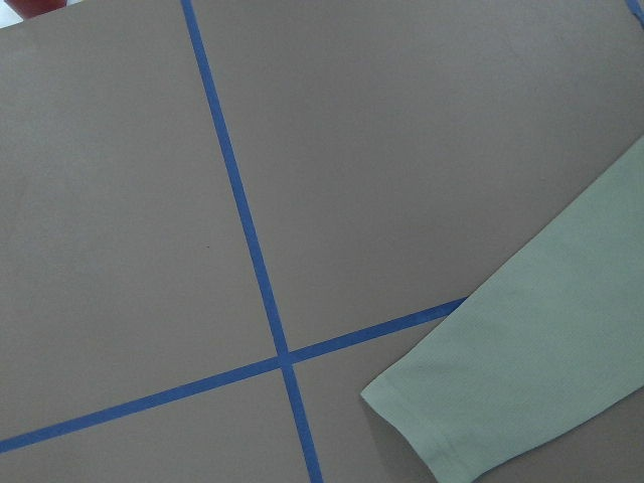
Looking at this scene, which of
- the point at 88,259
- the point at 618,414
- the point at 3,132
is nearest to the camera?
the point at 618,414

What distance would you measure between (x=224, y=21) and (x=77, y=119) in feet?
0.552

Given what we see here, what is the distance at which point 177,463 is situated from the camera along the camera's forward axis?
378 mm

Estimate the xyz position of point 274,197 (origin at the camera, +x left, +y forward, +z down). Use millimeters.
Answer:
(43, 417, -41)

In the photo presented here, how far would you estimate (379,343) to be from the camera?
388 mm

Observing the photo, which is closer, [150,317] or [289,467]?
[289,467]

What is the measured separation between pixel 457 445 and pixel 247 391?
171mm

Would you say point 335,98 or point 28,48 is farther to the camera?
point 28,48

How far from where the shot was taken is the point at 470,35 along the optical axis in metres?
0.435

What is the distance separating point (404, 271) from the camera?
1.306 feet

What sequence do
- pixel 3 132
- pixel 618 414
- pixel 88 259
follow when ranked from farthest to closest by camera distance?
pixel 3 132
pixel 88 259
pixel 618 414

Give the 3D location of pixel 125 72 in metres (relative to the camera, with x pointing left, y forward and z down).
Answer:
(0.189, 0.449, -0.165)

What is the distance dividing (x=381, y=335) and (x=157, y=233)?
0.215 metres

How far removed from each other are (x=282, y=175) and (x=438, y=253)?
0.153 meters

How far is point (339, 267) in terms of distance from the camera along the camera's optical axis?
40.2cm

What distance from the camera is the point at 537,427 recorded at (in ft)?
1.199

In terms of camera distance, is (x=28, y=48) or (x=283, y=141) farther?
(x=28, y=48)

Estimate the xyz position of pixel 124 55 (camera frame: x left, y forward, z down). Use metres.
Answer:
(0.192, 0.452, -0.182)

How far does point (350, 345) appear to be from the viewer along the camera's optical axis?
38.9 centimetres

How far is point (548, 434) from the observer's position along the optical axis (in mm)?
364

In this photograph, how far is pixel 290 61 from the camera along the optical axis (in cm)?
44.1

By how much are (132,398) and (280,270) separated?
0.163 m

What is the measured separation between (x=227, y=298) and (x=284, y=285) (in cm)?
5.0
